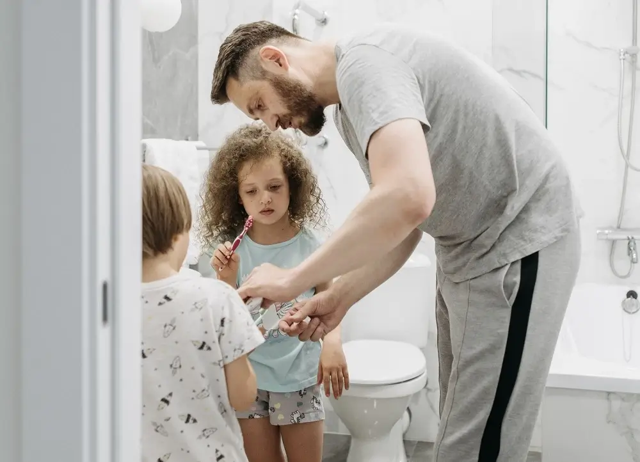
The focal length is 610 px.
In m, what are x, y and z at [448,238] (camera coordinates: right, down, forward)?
(0.24, 0.01, 1.12)

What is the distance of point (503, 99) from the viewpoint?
3.33 feet

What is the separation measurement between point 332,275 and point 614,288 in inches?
69.7

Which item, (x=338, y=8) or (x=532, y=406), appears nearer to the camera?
(x=532, y=406)

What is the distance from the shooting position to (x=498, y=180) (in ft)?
3.34

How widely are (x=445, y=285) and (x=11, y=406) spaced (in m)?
0.77

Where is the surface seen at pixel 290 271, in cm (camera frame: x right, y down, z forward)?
(-5, 6, 94)

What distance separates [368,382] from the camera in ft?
5.69

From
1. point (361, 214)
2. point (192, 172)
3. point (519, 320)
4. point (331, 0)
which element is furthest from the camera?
point (331, 0)

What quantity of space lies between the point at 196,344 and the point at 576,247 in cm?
66

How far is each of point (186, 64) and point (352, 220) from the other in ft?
2.43

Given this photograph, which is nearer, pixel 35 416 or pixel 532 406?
pixel 35 416

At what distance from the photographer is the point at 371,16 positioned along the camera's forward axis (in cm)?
215

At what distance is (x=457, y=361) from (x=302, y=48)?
0.63m

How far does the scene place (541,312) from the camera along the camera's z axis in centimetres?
102

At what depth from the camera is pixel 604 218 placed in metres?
2.29

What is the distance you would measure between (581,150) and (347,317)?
3.58 feet

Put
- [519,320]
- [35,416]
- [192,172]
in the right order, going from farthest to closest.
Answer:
1. [192,172]
2. [519,320]
3. [35,416]

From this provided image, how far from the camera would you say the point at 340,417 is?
185 centimetres

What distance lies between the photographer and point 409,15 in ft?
7.06

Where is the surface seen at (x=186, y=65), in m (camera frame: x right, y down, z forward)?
(-0.30, -0.38, 1.38)

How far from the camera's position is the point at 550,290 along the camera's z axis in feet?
3.36

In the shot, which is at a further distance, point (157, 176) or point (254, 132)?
point (254, 132)
